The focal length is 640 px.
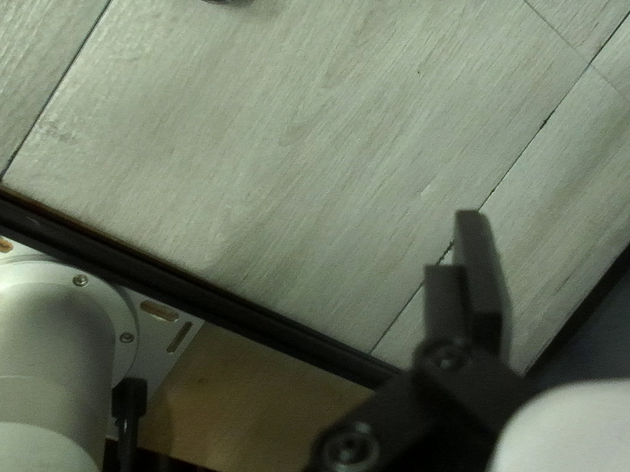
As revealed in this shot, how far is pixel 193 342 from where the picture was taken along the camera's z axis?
0.52 meters

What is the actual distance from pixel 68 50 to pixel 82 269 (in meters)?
0.14

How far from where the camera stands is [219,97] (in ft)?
1.46

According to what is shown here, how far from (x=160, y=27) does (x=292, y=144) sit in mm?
114

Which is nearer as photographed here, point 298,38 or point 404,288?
point 298,38

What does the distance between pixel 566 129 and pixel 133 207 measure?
1.117ft

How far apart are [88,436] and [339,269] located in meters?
0.23

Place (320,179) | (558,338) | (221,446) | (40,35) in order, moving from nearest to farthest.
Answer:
(40,35)
(320,179)
(221,446)
(558,338)

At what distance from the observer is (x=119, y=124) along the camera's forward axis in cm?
44.0

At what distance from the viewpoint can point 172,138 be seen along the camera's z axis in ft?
1.48

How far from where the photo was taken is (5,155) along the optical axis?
436mm

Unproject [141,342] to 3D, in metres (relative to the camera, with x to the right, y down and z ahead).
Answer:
(-0.129, 0.081, 0.506)

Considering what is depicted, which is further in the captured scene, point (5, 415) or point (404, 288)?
point (404, 288)

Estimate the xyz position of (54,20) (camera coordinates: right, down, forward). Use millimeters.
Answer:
(-154, -130, 407)

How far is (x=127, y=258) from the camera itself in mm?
475

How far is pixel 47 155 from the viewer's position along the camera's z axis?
440mm

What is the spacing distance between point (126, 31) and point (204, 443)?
34.2 cm

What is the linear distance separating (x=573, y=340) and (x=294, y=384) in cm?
29.0

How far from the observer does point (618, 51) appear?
484 mm

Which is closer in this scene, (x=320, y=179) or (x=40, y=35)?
(x=40, y=35)

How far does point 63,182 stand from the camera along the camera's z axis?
45.0 cm

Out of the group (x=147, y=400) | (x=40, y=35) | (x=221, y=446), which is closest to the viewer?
(x=40, y=35)

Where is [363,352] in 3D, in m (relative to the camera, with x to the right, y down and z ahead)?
(0.044, 0.103, 0.561)
